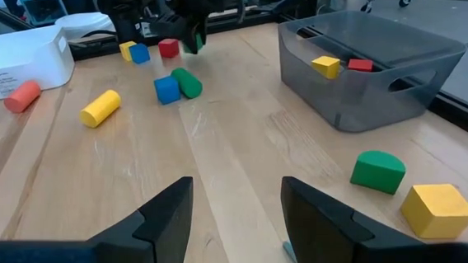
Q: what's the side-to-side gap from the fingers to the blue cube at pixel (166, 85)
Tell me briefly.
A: 3.2 inches left, more or less.
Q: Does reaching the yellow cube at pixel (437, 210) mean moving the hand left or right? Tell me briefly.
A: It's right for the yellow cube at pixel (437, 210).
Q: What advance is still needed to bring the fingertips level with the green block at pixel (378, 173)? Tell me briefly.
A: 4.7 inches.
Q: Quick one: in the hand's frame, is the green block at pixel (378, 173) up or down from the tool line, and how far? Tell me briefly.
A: Move the gripper 2.2 inches down.
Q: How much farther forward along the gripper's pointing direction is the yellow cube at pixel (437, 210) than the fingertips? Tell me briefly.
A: 2.7 inches in the pointing direction.
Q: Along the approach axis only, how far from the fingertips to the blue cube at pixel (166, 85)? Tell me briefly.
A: Roughly 12.2 inches.
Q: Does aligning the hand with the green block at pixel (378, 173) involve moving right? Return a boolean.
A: true
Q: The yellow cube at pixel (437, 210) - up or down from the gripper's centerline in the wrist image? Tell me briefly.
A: Nudge it down.
